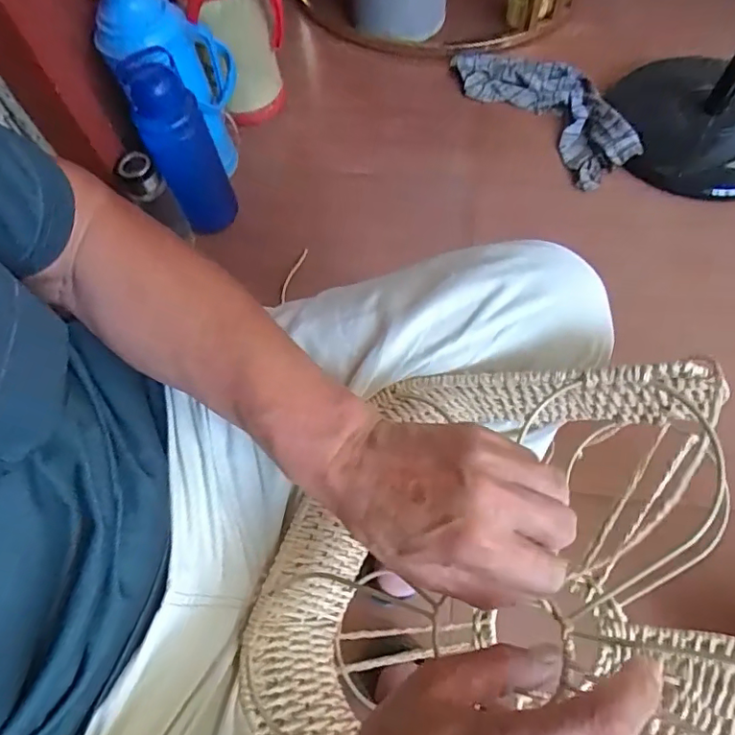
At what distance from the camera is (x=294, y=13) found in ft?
3.892

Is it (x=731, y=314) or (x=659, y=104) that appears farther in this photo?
(x=659, y=104)

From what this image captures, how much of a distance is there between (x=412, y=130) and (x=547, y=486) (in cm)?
105.3

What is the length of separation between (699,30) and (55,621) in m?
1.424

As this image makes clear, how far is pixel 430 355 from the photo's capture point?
380 mm

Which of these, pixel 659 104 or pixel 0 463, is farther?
pixel 659 104

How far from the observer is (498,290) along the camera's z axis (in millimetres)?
376

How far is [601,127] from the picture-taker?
1053mm

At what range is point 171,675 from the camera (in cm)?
35.3

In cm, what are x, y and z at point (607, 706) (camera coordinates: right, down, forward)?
(10.4, 14.7, 23.6)

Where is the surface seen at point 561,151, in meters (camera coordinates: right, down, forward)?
(0.385, -0.429, 1.081)

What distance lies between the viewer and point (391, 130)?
3.691 feet

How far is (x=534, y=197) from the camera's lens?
1097 mm

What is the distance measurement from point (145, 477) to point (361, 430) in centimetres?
14.9

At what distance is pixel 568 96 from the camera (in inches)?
43.95

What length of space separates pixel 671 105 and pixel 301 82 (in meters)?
0.774

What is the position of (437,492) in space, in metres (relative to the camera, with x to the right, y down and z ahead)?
(0.036, 0.064, 0.279)

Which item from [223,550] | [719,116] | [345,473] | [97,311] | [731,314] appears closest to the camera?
[345,473]

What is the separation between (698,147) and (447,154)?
0.510 m

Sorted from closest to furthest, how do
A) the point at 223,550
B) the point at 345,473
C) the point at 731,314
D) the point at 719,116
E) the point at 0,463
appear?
the point at 0,463, the point at 345,473, the point at 223,550, the point at 731,314, the point at 719,116

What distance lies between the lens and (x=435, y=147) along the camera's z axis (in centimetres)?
116.9

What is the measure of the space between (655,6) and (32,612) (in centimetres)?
149.3

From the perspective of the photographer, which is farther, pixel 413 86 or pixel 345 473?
pixel 413 86
